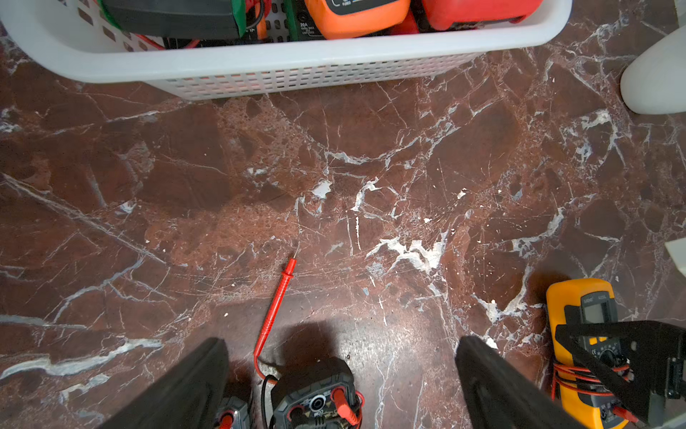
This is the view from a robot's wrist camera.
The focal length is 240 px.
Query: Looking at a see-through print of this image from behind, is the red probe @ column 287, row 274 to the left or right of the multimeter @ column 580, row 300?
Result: right
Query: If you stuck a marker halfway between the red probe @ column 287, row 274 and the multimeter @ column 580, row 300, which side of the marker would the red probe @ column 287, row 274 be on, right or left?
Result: left
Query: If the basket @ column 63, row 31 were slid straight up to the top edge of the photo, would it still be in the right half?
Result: no
